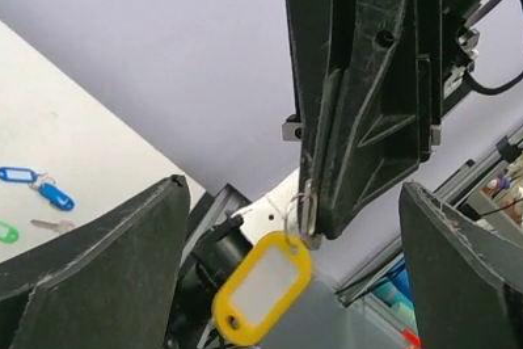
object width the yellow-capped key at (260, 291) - 2.1 cm
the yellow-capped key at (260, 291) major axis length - 4.1 cm
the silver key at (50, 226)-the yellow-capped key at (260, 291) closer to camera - the yellow-capped key
